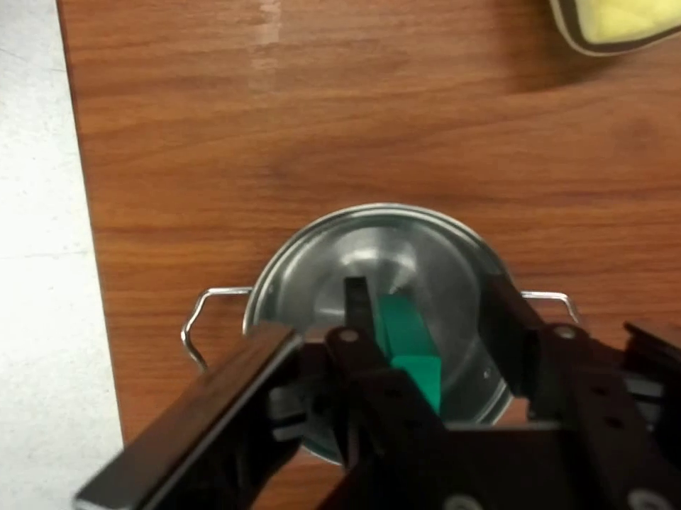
| the point at (147, 354) z distance from camera | 0.22m |
| point-to-point distance the plain green block @ (408, 330)–the point at (499, 340) | 0.03m |
| the plain green block @ (408, 330) camera distance | 0.17m |
| range the point at (602, 310) to the point at (324, 229) | 0.12m |
| the point at (152, 81) depth (from camera) | 0.20m |
